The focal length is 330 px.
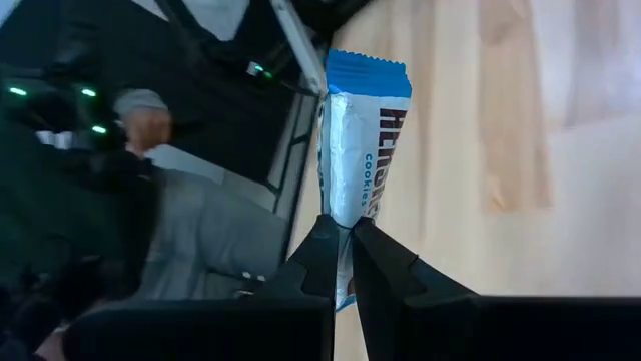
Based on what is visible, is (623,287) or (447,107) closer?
(623,287)

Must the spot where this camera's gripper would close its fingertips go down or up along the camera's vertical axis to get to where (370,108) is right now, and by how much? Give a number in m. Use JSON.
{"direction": "up", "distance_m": 0.038}

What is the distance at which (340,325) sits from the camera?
0.281 m

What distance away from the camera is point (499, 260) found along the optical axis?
19.7cm

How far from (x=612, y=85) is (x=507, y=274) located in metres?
0.122

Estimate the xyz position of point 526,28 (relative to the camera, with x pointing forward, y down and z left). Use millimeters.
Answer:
(242, -112, -156)

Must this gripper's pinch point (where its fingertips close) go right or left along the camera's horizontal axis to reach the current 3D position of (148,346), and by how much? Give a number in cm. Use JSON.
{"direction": "left", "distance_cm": 2.8}

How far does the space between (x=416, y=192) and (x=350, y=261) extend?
0.185 meters

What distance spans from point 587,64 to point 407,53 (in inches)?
7.07

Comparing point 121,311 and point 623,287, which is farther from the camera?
point 623,287

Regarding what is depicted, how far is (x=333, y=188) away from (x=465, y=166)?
17.5cm

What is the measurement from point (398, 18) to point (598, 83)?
25.5 cm

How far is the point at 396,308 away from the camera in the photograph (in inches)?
2.49

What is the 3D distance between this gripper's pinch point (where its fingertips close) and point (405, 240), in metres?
0.165

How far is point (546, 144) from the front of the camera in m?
0.200

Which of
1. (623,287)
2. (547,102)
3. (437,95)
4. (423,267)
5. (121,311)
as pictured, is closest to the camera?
(121,311)

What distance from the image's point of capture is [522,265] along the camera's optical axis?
18.6 centimetres

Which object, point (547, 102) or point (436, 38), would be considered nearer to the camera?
point (547, 102)

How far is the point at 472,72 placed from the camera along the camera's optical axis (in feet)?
0.879

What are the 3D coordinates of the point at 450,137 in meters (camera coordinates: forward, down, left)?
(0.262, -0.033, -0.106)

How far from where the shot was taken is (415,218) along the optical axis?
0.852ft

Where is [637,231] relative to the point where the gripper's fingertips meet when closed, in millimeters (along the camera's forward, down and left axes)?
(43, 6, -140)

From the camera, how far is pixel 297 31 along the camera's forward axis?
0.480 metres

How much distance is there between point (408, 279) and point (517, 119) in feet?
0.671

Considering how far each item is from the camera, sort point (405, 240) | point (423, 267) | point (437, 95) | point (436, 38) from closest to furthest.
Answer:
point (423, 267), point (405, 240), point (437, 95), point (436, 38)

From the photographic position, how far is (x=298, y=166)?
45.1cm

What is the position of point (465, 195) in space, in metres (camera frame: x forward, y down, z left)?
(0.232, 0.012, -0.105)
